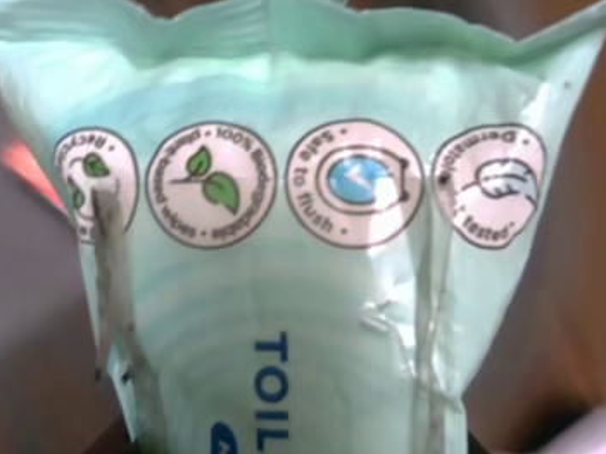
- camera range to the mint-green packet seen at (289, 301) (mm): 73
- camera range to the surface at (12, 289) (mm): 308
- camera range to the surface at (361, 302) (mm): 73
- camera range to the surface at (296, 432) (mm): 73
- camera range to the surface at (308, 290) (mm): 73
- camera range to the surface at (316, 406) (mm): 73
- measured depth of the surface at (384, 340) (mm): 73
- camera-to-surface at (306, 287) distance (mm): 73
